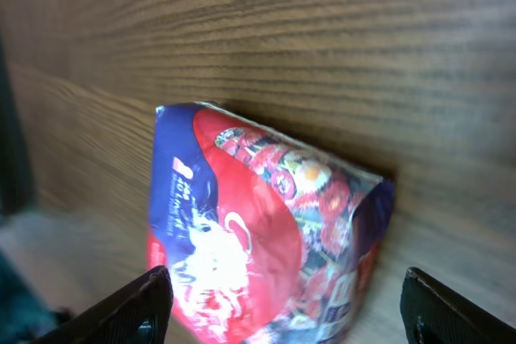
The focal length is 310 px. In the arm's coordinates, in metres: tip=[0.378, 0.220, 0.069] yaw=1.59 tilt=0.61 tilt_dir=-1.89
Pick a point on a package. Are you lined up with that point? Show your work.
Package: at (269, 214)
Going straight down, the gripper lands at: (321, 251)
Gap right in the image ≈ -0.021 m
Gap up in the image ≈ 0.010 m
Image right, in the arm's axes = (cos(yaw), sin(yaw)) = (cos(1.59), sin(1.59)) = (-0.019, 1.000)
Image up, in the arm's axes = (-sin(yaw), cos(yaw)) = (-1.000, -0.019)
Move = gap right × image right + gap up × image up = -0.021 × (-0.019, 1.000) + 0.010 × (-1.000, -0.019) = (-0.010, -0.021) m
Target = tip + move = (0.378, 0.220) + (-0.010, -0.021) = (0.368, 0.199) m
Length of the move = √((-0.010)² + (-0.021)²) = 0.023 m
Lined up (within 0.02 m)? 0.023 ≥ 0.02, so no
